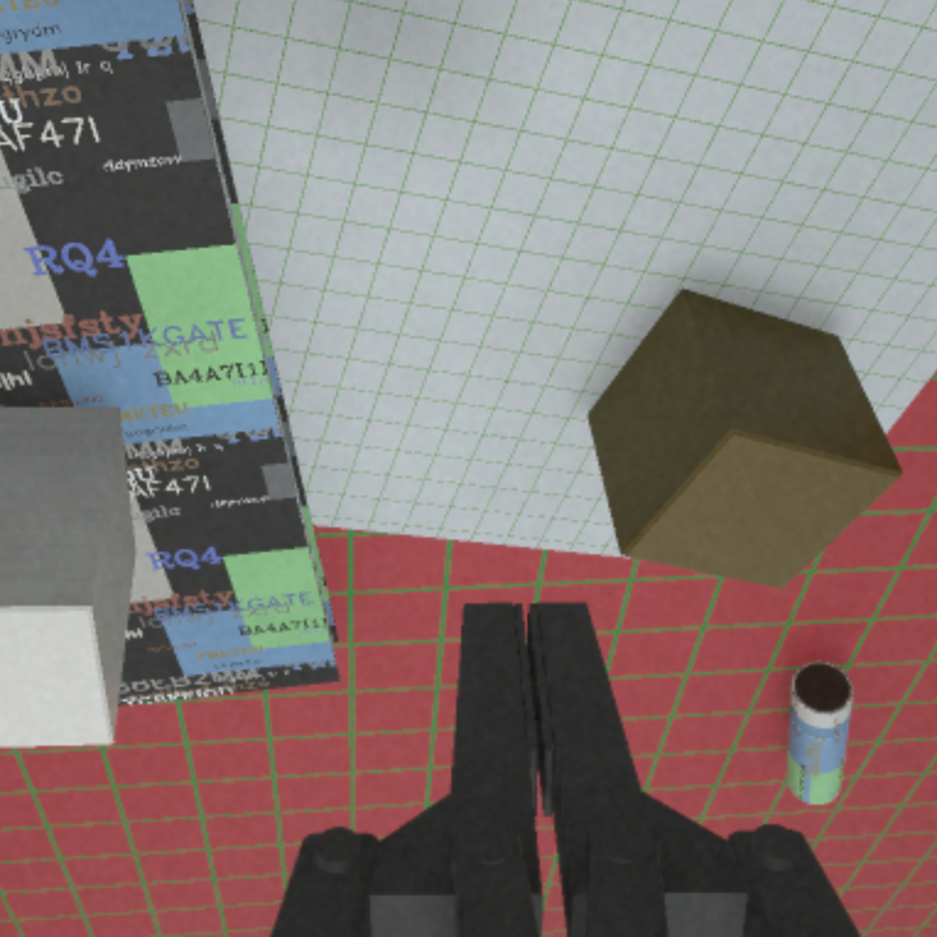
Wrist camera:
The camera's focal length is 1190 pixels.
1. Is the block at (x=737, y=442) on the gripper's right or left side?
right
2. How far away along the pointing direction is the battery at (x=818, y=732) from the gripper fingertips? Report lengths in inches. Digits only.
6.5
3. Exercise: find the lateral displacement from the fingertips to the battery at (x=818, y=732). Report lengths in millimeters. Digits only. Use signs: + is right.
107
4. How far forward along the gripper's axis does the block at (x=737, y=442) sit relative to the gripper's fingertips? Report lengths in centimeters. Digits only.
7.2
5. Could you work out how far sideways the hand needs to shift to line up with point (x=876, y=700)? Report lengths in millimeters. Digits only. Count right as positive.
135
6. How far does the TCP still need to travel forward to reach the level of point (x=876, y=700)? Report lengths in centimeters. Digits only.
19.0
